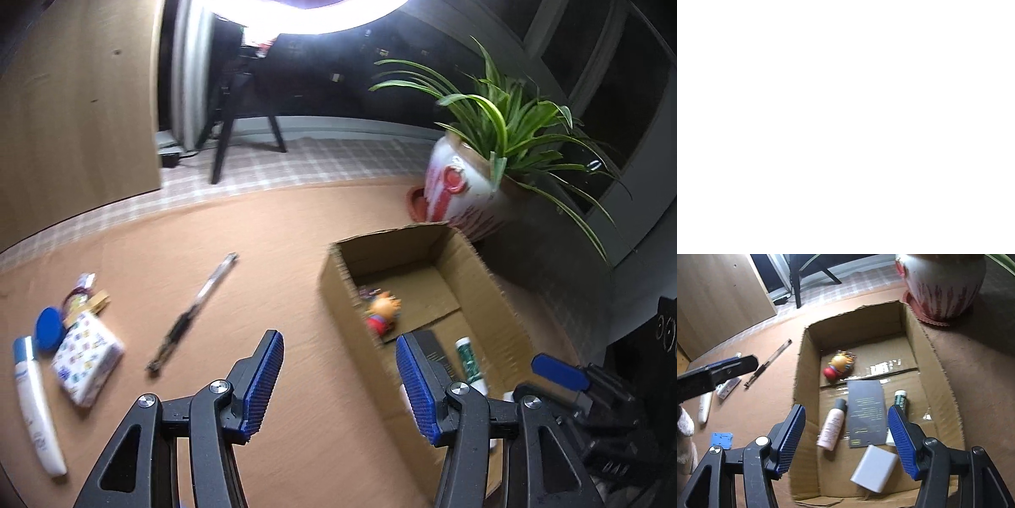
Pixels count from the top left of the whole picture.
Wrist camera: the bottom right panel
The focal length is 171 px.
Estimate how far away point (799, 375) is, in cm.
22.8
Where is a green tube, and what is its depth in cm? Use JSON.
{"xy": [900, 398], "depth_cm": 20.8}
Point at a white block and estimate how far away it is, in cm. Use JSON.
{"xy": [875, 467], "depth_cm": 15.4}
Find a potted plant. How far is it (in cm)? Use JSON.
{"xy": [942, 281], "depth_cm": 19.0}
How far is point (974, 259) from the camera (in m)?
0.149
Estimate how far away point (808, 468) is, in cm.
17.4
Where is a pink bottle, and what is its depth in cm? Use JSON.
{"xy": [831, 427], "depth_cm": 20.6}
